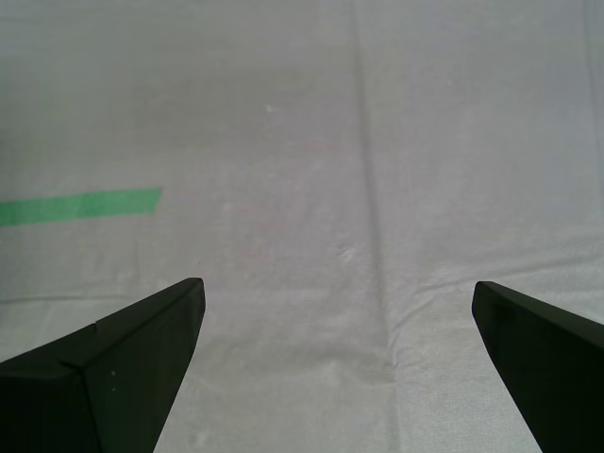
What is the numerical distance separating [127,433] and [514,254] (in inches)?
11.05

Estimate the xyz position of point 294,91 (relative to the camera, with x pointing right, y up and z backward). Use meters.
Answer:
(-0.011, 0.105, -0.279)

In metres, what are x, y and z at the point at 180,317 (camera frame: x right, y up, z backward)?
(-0.031, -0.022, -0.089)

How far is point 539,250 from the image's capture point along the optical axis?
0.899ft

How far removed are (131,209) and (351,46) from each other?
0.21 m

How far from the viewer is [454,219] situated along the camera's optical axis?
275 mm

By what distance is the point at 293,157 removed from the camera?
279 millimetres

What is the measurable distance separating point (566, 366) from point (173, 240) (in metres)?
0.26

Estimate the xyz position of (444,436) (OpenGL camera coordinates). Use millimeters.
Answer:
(103, -159, -276)

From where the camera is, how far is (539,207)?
0.27 meters

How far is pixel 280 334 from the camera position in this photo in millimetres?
277

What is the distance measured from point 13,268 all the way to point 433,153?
0.34m

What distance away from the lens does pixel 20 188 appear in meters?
0.28

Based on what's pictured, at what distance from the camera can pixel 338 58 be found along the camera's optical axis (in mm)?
279

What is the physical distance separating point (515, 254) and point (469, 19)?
18.3cm

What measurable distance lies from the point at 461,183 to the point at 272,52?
0.18 metres

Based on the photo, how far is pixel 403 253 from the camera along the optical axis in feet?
0.91

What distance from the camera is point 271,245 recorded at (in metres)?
0.28
